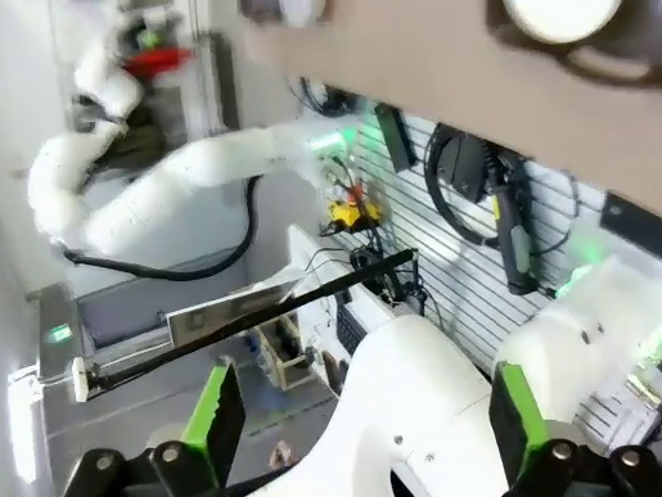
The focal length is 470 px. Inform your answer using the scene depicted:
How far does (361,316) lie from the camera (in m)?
1.17

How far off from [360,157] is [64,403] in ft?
11.35

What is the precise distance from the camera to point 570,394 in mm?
421

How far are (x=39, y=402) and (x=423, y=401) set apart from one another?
3645 mm

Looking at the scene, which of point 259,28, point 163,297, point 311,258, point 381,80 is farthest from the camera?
point 163,297

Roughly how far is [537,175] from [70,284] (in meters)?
4.54

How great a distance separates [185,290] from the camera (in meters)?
4.92

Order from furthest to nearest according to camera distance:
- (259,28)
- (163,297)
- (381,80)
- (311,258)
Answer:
(163,297), (311,258), (259,28), (381,80)

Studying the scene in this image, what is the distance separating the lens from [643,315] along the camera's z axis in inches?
17.81

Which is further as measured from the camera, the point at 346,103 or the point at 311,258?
the point at 311,258

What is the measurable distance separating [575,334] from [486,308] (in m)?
0.42

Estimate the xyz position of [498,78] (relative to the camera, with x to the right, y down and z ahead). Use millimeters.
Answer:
(184, -190, 473)

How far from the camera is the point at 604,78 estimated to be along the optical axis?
326mm

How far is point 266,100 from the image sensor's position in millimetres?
3199

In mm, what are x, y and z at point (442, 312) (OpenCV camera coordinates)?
(240, 139, 975)

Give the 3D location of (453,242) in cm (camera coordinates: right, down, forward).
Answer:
(23.4, -1.2, 87.2)

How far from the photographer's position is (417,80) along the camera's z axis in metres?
0.59

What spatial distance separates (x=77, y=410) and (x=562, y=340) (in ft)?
12.96

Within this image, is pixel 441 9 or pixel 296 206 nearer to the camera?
pixel 441 9

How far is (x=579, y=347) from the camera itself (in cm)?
42.4

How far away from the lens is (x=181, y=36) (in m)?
3.62

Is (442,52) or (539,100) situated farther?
(442,52)

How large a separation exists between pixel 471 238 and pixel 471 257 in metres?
0.05
